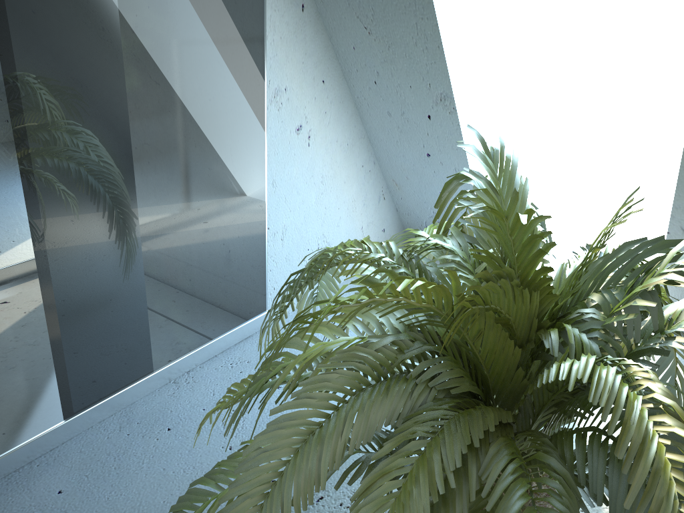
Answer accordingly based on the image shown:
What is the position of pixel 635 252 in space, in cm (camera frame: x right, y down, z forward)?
(45, -1, 90)

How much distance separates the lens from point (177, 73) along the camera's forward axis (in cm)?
150

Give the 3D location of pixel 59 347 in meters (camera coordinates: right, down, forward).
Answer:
(-0.69, 0.22, 1.44)

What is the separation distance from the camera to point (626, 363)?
73 centimetres

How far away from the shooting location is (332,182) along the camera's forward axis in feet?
7.22

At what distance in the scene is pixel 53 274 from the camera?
1373mm

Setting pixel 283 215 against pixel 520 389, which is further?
pixel 283 215

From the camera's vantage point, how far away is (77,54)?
4.20 feet

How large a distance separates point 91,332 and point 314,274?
74cm

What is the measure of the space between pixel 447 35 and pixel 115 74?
933mm

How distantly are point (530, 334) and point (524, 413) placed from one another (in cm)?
15

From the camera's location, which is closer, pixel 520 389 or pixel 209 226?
pixel 520 389

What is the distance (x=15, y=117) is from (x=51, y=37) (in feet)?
0.60

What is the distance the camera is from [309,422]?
0.84 m

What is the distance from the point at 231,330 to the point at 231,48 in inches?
34.6

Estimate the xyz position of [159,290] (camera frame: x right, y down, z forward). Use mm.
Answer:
(-508, 96, 1653)

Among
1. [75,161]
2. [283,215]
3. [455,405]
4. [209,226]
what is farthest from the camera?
[283,215]

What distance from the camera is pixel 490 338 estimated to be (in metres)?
0.90

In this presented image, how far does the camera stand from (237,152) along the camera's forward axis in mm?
1755

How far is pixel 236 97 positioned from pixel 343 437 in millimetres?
1156

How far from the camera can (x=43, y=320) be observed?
54.6 inches

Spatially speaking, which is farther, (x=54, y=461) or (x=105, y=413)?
(x=105, y=413)

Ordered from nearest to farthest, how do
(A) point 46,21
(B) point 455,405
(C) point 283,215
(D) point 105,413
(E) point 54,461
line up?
(B) point 455,405
(A) point 46,21
(E) point 54,461
(D) point 105,413
(C) point 283,215
